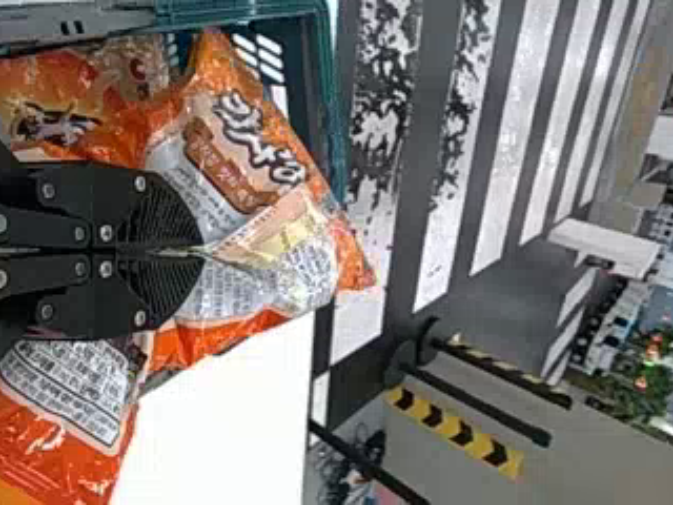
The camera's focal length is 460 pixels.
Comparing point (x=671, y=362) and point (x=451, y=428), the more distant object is point (x=671, y=362).
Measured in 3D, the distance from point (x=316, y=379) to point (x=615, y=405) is 30.2 feet.
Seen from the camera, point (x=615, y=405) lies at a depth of 29.7 feet.
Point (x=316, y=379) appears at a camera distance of 7.3 feet.
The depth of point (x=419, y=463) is 8.4 feet.
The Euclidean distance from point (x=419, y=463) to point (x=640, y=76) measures 21.4 feet.
